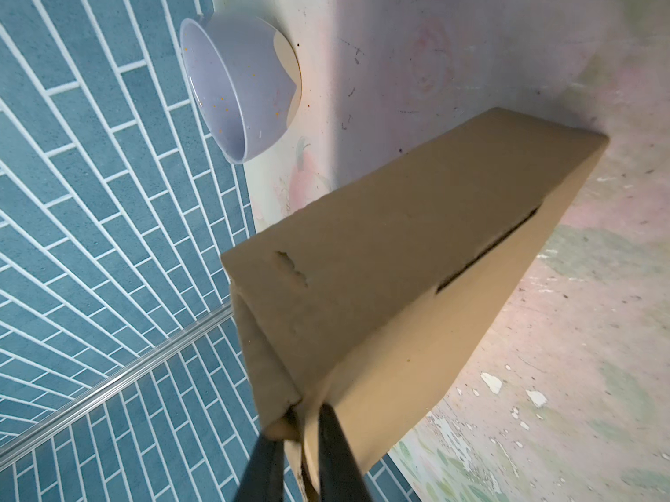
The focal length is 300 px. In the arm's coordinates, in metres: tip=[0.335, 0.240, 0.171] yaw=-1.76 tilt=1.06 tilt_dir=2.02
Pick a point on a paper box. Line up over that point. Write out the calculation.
Paper box: at (374, 285)
Going straight down, the gripper lands at: (550, 205)
Offset right in the picture ≈ -0.012 m
Offset up in the picture ≈ 0.026 m, ignoring height (the point only appears below the landing spot because of the viewpoint)
Picture right, in the arm's axes = (cos(yaw), sin(yaw)) = (cos(-1.76), sin(-1.76)) = (-0.188, -0.982)
Picture up, in the arm's axes = (-sin(yaw), cos(yaw)) = (0.982, -0.188)
Move = offset right * picture right + offset up * picture up = -0.012 * (-0.188, -0.982) + 0.026 * (0.982, -0.188) = (0.028, 0.007) m
Goal = tip + move = (0.335, 0.240) + (0.028, 0.007) = (0.363, 0.247) m
Length of the move = sqrt(0.028^2 + 0.007^2) = 0.029 m
Lined up before the move (within 0.02 m)? 0.029 >= 0.02, so no
